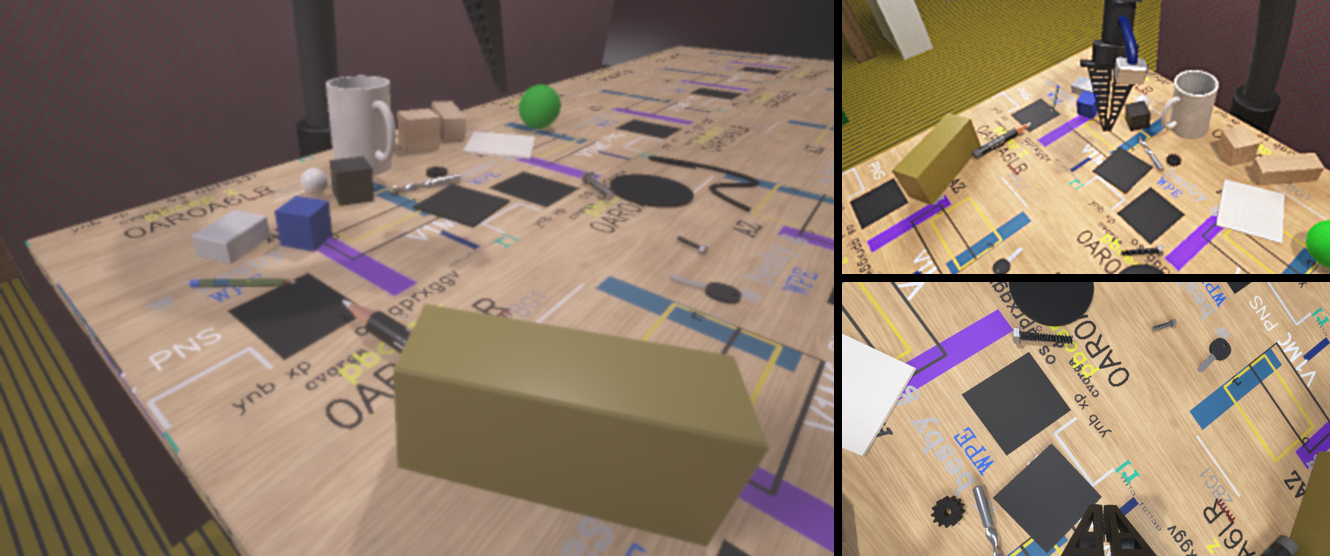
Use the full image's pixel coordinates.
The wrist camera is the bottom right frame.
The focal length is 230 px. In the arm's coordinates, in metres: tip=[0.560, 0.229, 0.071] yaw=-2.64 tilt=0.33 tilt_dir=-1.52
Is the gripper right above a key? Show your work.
Key: at (1216, 353)
Where the gripper would land: (1076, 471)
Gap right in the picture ≈ 0.167 m
Gap up in the picture ≈ 0.143 m
Picture right, in the arm's axes = (cos(yaw), sin(yaw)) = (cos(-2.64), sin(-2.64)) = (-0.877, -0.481)
Picture up, in the arm's axes = (-sin(yaw), cos(yaw)) = (0.481, -0.877)
Move = gap right * picture right + gap up * picture up = 0.167 * (-0.877, -0.481) + 0.143 * (0.481, -0.877) = (-0.078, -0.206) m
New position = tip + move = (0.560, 0.229) + (-0.078, -0.206) = (0.482, 0.023) m
Distance to move = sqrt((-0.078)^2 + (-0.206)^2) = 0.220 m
Lined up (within 0.02 m)? 0.220 >= 0.02, so no
